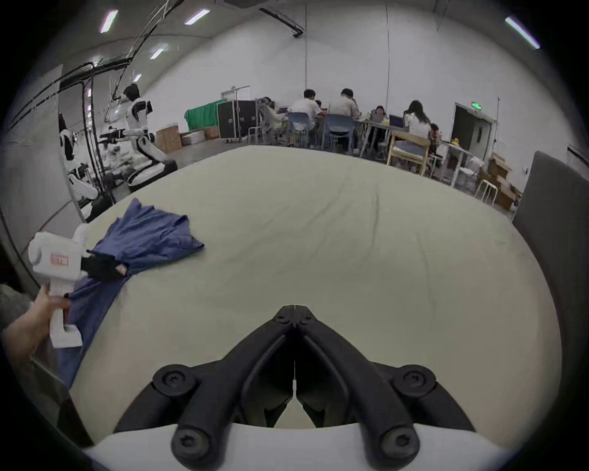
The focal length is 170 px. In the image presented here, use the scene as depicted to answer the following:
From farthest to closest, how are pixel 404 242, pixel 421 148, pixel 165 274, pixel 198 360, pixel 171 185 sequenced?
pixel 421 148 > pixel 171 185 > pixel 404 242 > pixel 165 274 > pixel 198 360

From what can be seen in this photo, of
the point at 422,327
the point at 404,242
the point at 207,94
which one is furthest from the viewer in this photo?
the point at 207,94

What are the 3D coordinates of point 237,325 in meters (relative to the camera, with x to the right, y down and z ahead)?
(-0.078, 0.123, 0.213)

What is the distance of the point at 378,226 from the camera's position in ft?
1.276

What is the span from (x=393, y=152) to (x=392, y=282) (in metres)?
2.489

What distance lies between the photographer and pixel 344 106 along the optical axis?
6.927 ft

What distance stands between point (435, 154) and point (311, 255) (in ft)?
13.584

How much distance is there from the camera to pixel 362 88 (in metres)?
3.705

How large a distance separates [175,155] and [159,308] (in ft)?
19.213

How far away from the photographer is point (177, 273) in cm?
27.6

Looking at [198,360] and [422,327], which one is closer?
[198,360]

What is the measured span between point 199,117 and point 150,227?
9.195 metres

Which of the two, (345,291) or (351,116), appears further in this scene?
(351,116)

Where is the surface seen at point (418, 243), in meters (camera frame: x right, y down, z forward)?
(0.288, 0.018, 0.339)

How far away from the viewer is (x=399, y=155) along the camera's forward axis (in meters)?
1.987

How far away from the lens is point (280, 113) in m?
3.449

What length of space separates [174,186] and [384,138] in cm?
433.2

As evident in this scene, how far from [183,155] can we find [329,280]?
5281 millimetres

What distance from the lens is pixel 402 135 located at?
1.743m

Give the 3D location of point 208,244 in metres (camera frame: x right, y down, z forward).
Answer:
(-0.182, 0.018, 0.340)

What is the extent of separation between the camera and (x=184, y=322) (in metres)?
0.206

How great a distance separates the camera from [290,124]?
9.330ft

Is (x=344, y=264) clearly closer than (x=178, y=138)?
Yes
